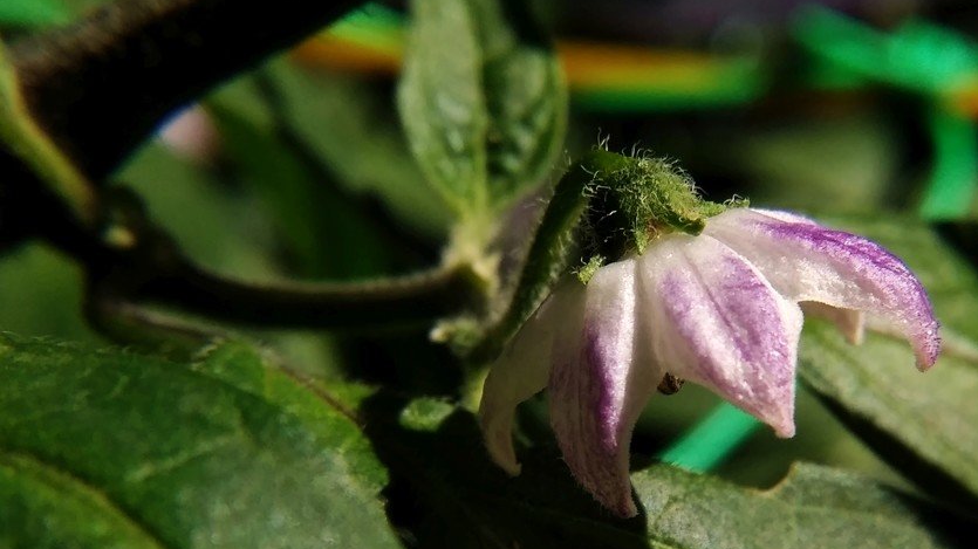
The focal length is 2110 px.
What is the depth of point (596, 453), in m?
0.09
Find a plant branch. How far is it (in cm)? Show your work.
Location: (225, 299)
Opposite edges: (48, 239), (478, 311)
Size in pixels = √((478 - 48)² + (311 - 239)²) = 436 px
Real size ≈ 2.2 cm
Depth = focal length × real size / size in pixels = 2110 × 2.2 / 436 = 10.6 cm
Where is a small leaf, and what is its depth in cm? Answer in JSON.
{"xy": [480, 88], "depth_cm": 11.6}
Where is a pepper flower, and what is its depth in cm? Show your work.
Location: (690, 323)
Opposite edges: (479, 407), (888, 252)
Size in pixels = √((888 - 479)² + (407 - 252)²) = 437 px
Real size ≈ 1.9 cm
Depth = focal length × real size / size in pixels = 2110 × 1.9 / 437 = 9.2 cm
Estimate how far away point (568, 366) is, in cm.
9.0
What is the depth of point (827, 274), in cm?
9.2
